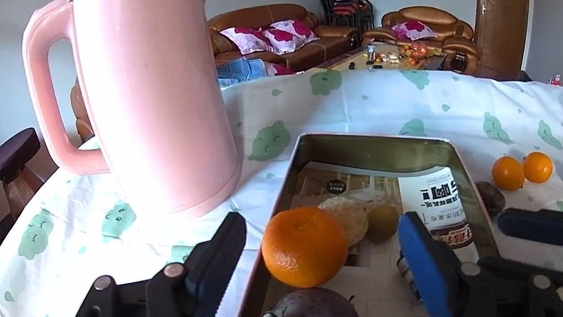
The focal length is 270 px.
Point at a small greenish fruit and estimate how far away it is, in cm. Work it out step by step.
Pixel: (383, 220)
Edges: (382, 242), (384, 203)
Apparent span = √((384 - 382)² + (242 - 203)²) = 39 px
True span ≈ 3.0 cm
Distance = focal length × true span / apparent span = 270 × 3.0 / 39 = 20.8 cm
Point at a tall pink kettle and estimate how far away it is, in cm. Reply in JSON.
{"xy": [155, 93], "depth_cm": 17.1}
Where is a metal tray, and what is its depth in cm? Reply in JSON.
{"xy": [372, 141], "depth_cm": 25.1}
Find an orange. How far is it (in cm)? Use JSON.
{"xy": [305, 246], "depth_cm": 12.4}
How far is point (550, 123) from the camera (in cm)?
33.4
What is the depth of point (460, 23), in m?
3.09
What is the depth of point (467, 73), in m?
2.80
